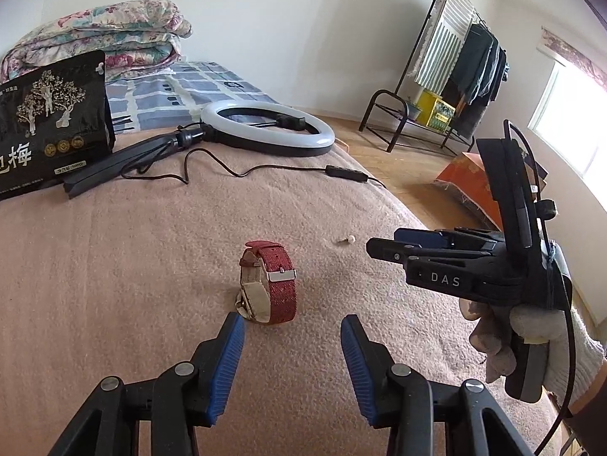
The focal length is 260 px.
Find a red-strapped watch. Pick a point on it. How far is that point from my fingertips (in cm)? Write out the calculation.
Where the fingertips would meet: pixel (290, 321), depth ~ 13.1 cm
Red-strapped watch: pixel (270, 284), depth ~ 15.1 cm
Forward = object depth - fingertip depth = 15.1 - 13.1 = 2.0 cm
Right of the fingertips ~ -1.2 cm
Down from the fingertips ~ -1.7 cm
Straight-line distance = sqrt(forward**2 + right**2 + down**2) = sqrt(2.0**2 + (-1.2)**2 + (-1.7)**2) = 2.9 cm
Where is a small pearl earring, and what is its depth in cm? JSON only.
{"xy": [345, 240], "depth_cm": 27.4}
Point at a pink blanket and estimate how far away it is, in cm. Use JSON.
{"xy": [122, 283], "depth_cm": 17.1}
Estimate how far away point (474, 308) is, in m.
0.159
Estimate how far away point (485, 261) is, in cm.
13.6
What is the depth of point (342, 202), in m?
0.324
